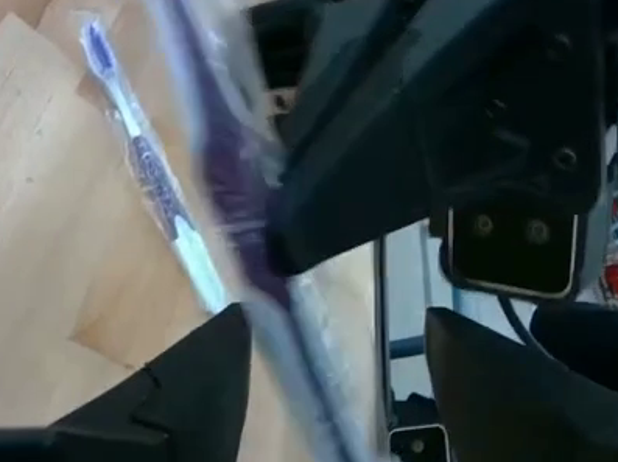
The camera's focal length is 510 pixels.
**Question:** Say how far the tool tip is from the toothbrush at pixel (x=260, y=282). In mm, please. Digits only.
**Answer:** 29

